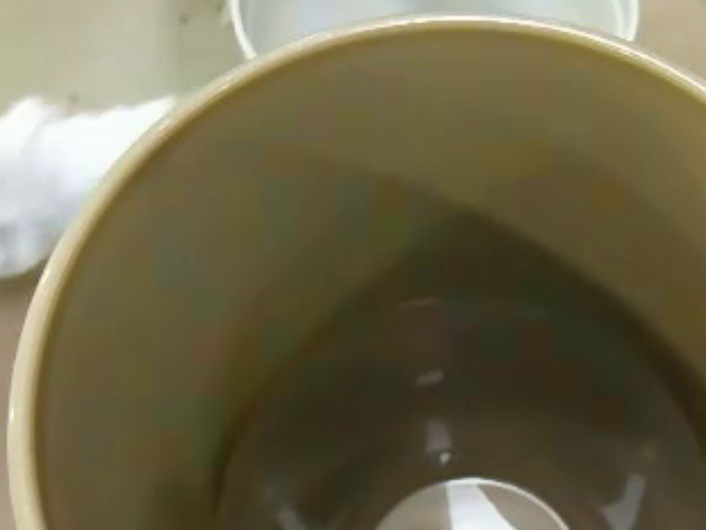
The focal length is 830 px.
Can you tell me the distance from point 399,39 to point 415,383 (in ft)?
0.221

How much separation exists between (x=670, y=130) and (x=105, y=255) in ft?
0.242

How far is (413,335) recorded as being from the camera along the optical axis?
146mm

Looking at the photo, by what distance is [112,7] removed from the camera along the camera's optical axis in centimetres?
207.4

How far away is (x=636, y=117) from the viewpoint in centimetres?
10.4

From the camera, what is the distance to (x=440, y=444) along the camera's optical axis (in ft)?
0.501

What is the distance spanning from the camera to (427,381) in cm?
15.0

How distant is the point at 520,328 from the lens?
14.1cm

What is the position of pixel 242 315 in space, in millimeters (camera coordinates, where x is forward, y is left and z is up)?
(128, 17, -8)

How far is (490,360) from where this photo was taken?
14.6 cm

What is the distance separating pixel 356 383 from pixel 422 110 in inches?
2.16

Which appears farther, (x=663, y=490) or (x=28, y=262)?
(x=28, y=262)

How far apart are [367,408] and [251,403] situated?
23 mm

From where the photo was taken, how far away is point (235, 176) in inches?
4.44

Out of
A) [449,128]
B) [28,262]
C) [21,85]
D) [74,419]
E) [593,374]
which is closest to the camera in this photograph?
[74,419]

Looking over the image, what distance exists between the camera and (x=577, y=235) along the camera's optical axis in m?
0.124

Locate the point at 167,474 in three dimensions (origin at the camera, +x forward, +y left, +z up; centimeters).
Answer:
(11.8, 2.8, -3.1)

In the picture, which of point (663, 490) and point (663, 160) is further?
point (663, 490)

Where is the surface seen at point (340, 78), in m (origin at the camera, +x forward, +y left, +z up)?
(0.110, 0.002, 0.025)

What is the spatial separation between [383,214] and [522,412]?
1.83 inches

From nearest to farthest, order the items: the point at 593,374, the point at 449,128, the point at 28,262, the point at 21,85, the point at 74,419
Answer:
the point at 74,419 → the point at 449,128 → the point at 593,374 → the point at 28,262 → the point at 21,85

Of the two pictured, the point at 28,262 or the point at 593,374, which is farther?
the point at 28,262

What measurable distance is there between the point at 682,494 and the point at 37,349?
0.331 ft
